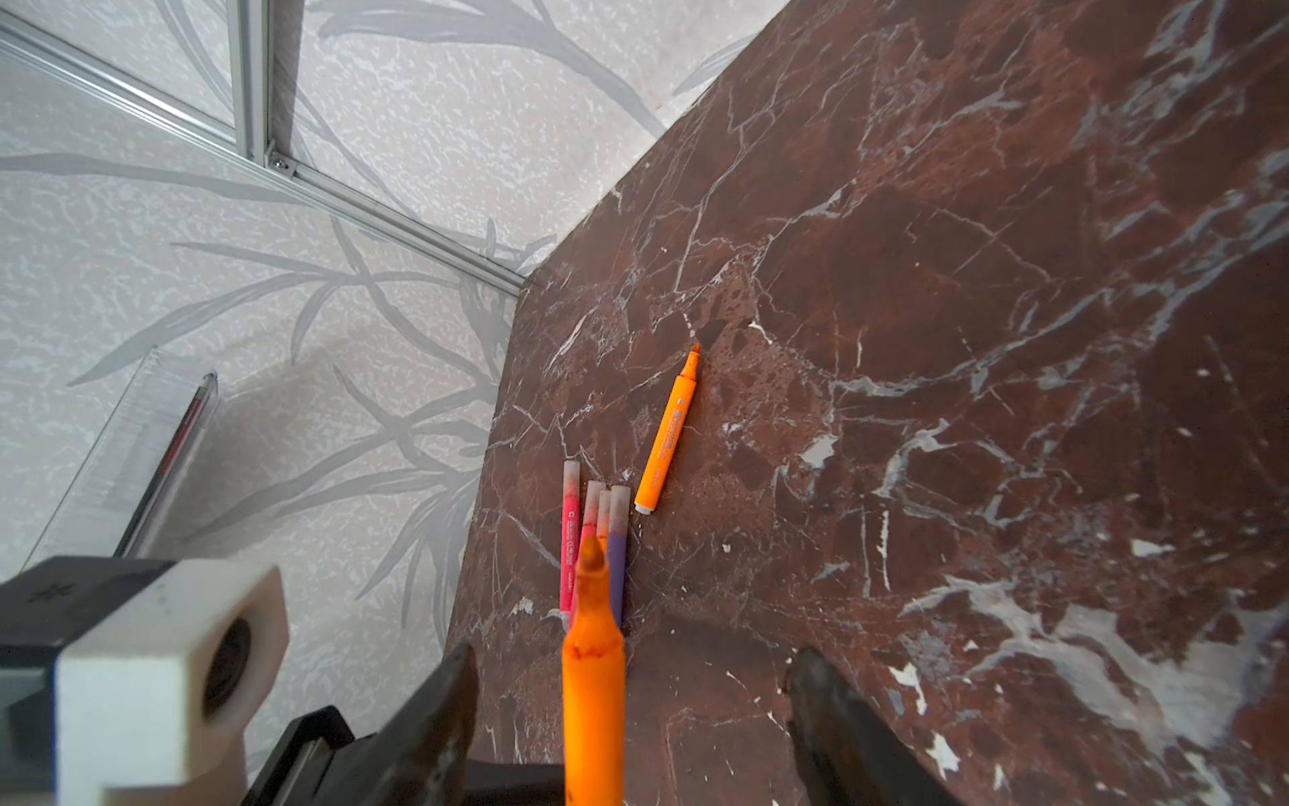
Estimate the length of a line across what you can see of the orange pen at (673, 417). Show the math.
Actual size ≈ 12.3 cm
Edge pixels: (641, 513), (698, 345)
Apparent size = √((698 - 641)² + (513 - 345)²) = 177 px
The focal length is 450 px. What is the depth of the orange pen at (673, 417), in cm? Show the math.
Distance = focal length × actual size / apparent size = 450 × 12.3 / 177 = 31.3 cm
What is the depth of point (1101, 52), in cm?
18.9
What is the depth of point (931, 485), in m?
0.20
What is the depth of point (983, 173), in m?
0.21
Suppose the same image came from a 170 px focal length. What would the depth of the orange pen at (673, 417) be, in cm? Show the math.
Distance = focal length × actual size / apparent size = 170 × 12.3 / 177 = 11.8 cm
